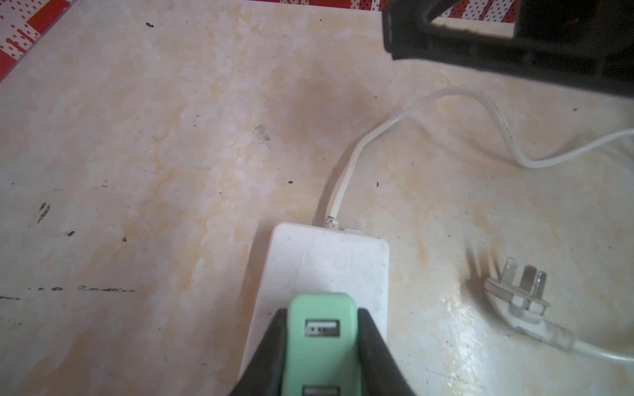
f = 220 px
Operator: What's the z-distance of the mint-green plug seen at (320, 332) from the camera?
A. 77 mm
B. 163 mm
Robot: A. 77 mm
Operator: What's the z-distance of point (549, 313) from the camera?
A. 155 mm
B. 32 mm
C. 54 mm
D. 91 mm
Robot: A. 155 mm
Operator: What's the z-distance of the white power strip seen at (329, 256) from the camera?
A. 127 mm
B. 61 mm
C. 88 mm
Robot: A. 127 mm
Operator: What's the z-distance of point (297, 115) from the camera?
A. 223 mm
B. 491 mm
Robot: A. 223 mm
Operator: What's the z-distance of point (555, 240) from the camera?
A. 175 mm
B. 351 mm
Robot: A. 175 mm
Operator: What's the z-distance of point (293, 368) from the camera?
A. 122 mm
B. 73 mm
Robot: B. 73 mm
